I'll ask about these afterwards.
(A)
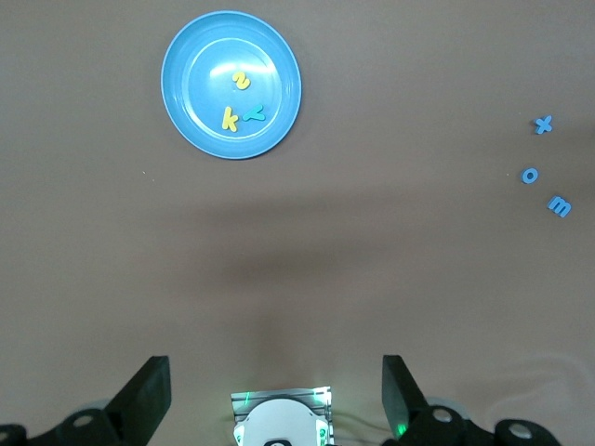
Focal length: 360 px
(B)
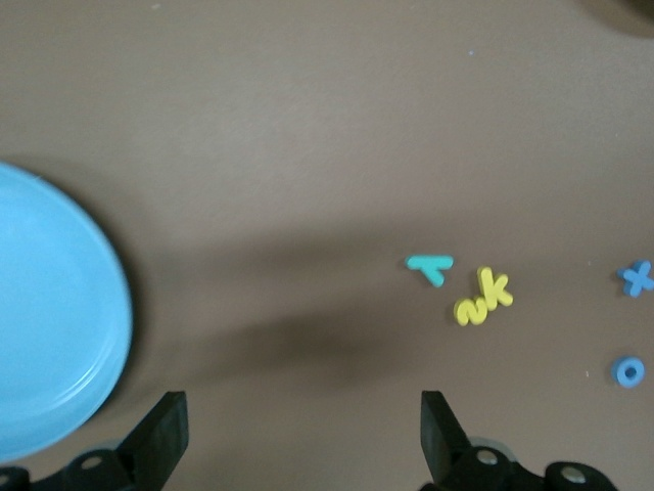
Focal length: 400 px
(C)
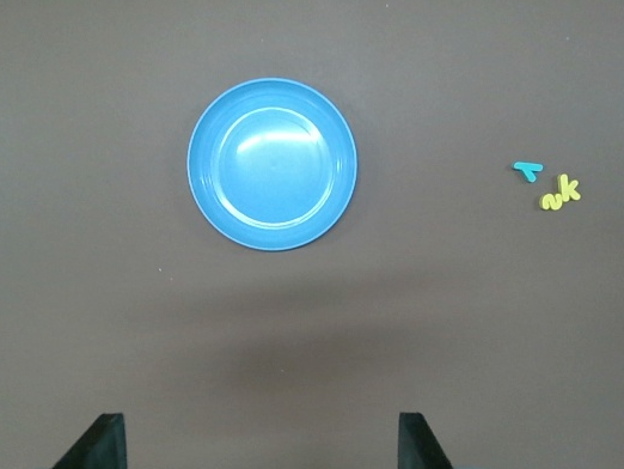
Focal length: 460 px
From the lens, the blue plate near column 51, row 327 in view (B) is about 26.7 centimeters away.
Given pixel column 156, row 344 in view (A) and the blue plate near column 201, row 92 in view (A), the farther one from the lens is pixel column 156, row 344 in view (A).
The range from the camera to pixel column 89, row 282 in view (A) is 61.0 centimeters.
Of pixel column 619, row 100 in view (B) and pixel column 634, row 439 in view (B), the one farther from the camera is pixel column 634, row 439 in view (B).
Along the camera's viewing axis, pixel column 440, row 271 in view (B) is 30.3 centimeters out.
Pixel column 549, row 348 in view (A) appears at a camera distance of 69.2 centimeters.
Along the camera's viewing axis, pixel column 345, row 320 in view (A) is 65.2 centimeters out.
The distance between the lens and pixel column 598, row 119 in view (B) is 30.0 centimeters.
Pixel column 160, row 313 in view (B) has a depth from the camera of 28.1 centimeters.
